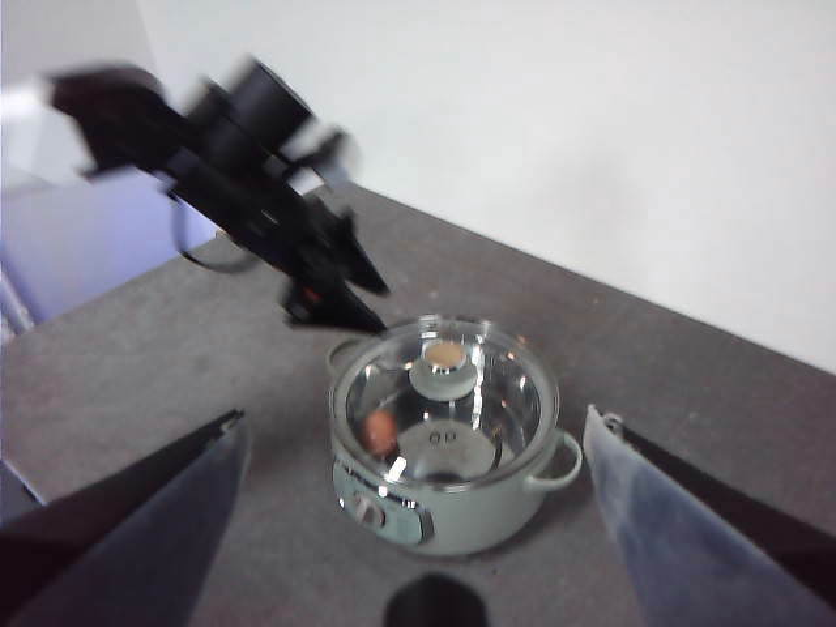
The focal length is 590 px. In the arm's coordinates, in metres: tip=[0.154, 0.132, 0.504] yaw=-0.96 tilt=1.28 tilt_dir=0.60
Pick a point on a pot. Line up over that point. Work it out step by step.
Pot: at (444, 504)
Spot straight below the gripper: below the image
Gap right in the image ≈ 0.026 m
Gap up in the image ≈ 0.227 m
Image right, in the arm's axes = (cos(yaw), sin(yaw)) = (cos(-0.96), sin(-0.96)) = (0.574, -0.819)
Image up, in the arm's axes = (-sin(yaw), cos(yaw)) = (0.819, 0.574)
Move = gap right × image right + gap up × image up = 0.026 × (0.574, -0.819) + 0.227 × (0.819, 0.574) = (0.201, 0.109) m
Goal = tip + move = (0.154, 0.132) + (0.201, 0.109) = (0.355, 0.241) m
Length of the move = √(0.201² + 0.109²) = 0.229 m
Lined up before moving (within 0.02 m)? 0.229 ≥ 0.02, so no
